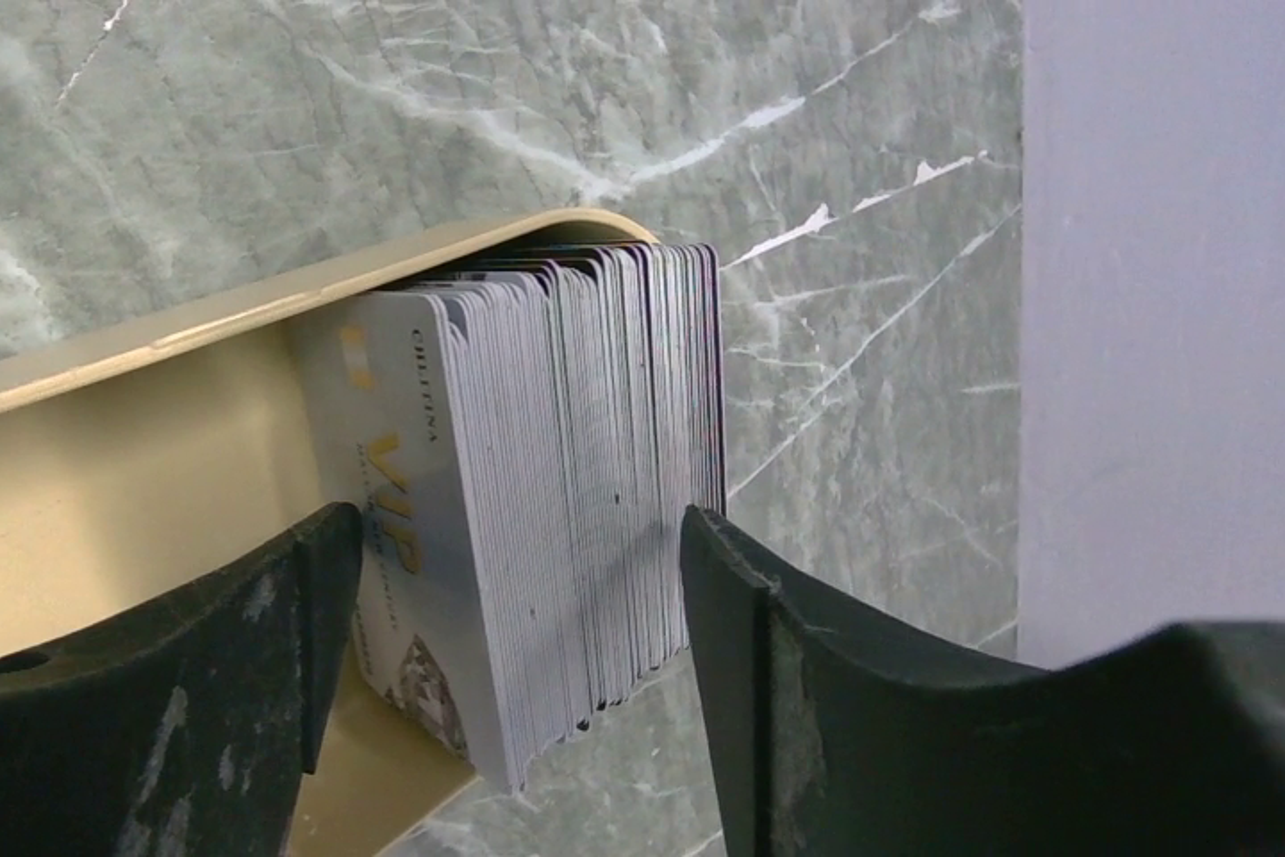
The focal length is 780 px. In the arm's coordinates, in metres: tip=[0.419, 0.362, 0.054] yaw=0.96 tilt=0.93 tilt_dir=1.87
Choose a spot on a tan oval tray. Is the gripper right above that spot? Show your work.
Tan oval tray: pixel (16, 495)
Spot straight below the gripper: (519, 522)
Error right in the image ≈ -0.076 m
Error up in the image ≈ 0.009 m
Image right, in the arm's axes = (cos(yaw), sin(yaw)) = (cos(0.96), sin(0.96)) = (0.574, 0.819)
Image up, in the arm's axes = (-sin(yaw), cos(yaw)) = (-0.819, 0.574)
Move = error right × image right + error up × image up = -0.076 × (0.574, 0.819) + 0.009 × (-0.819, 0.574) = (-0.051, -0.057) m
Goal = tip + move = (0.419, 0.362) + (-0.051, -0.057) = (0.368, 0.305) m
Length of the move = √((-0.051)² + (-0.057)²) = 0.076 m
Lined up (within 0.02 m)? 0.076 ≥ 0.02, so no
